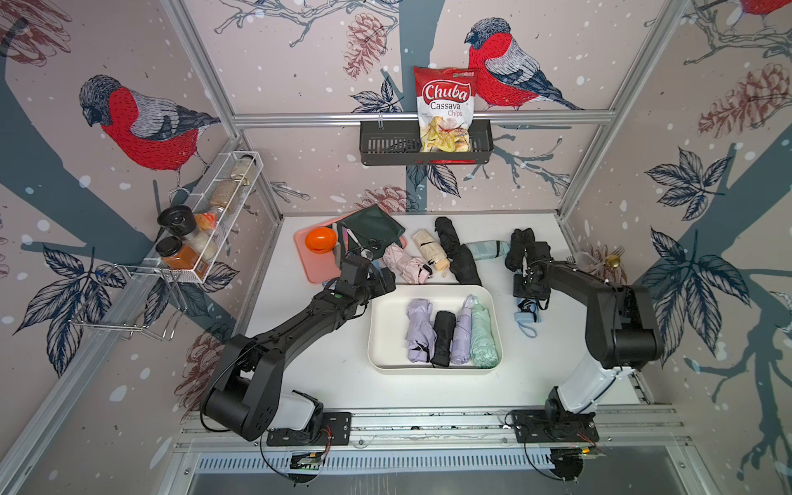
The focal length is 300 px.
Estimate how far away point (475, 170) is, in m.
1.16
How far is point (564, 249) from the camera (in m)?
1.13
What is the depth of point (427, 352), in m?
0.83
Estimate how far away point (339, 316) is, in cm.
61.8
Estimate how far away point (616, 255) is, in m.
0.91
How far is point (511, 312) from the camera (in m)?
0.94
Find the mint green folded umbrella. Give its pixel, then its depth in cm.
(484, 354), 80.1 cm
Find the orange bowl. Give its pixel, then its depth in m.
(321, 240), 1.097 m
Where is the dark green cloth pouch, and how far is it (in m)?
(372, 223), 1.196 m
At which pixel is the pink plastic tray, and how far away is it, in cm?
(317, 267), 107.1 cm
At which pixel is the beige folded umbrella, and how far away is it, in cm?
(429, 248), 107.0 cm
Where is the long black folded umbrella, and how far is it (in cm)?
(463, 267), 101.0 cm
